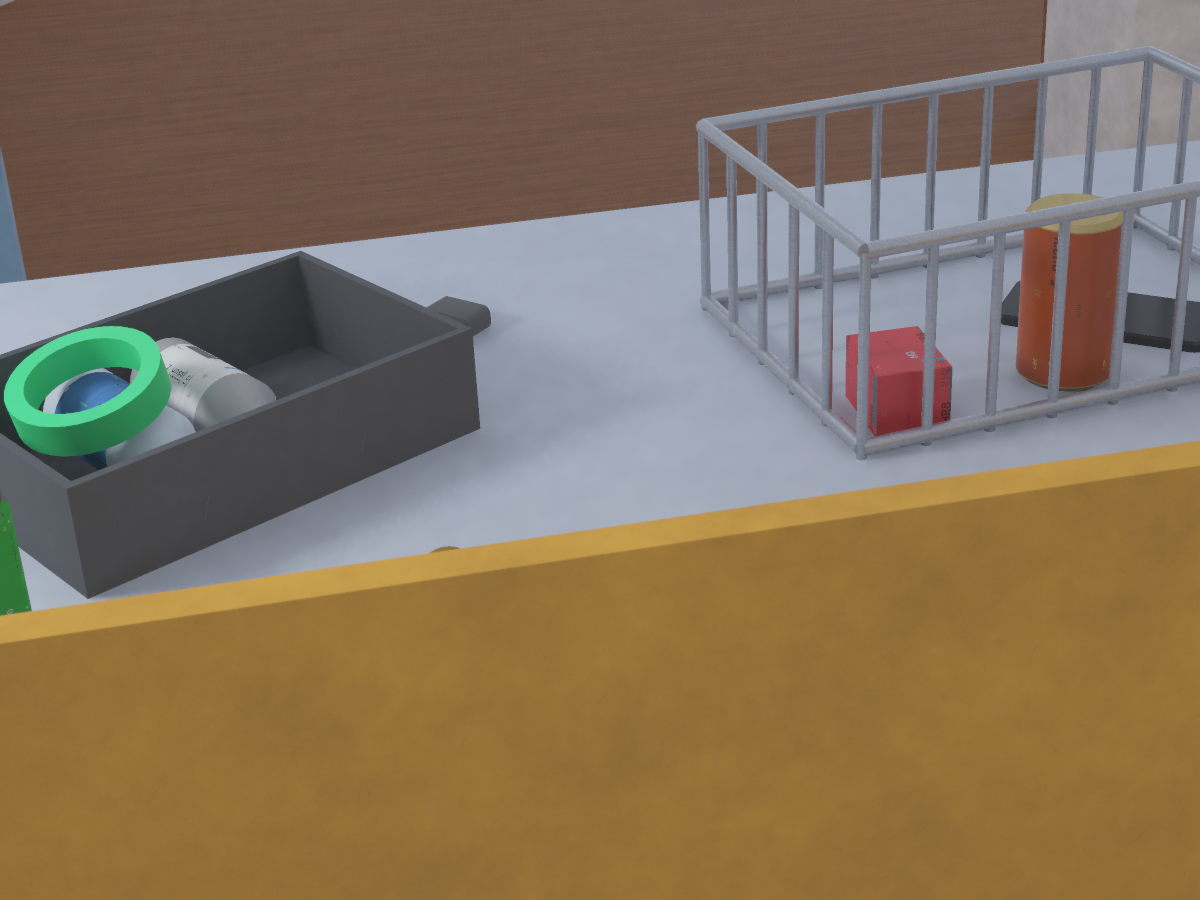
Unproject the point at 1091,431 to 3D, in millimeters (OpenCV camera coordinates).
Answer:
(324, -12, 1317)

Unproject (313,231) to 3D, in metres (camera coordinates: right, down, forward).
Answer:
(-0.518, -0.395, 3.617)

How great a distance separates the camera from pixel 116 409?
4.037 ft

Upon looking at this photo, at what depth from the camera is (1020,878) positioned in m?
0.908

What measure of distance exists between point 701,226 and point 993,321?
279mm

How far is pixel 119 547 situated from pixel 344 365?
0.304 meters

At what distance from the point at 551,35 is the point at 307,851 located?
3986mm

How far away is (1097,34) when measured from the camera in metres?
2.727

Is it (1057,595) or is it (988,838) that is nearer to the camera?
(1057,595)

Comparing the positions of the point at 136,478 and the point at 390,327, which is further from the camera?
the point at 390,327

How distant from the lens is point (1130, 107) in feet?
8.751

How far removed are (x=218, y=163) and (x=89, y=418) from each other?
9.265 ft

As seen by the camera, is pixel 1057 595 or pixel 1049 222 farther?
pixel 1049 222

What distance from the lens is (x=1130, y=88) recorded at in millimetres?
2654

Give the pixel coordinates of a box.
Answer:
(898, 380)

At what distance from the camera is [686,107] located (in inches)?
162.97

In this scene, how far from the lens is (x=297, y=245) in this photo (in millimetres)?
3560

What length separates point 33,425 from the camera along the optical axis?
123.2 cm
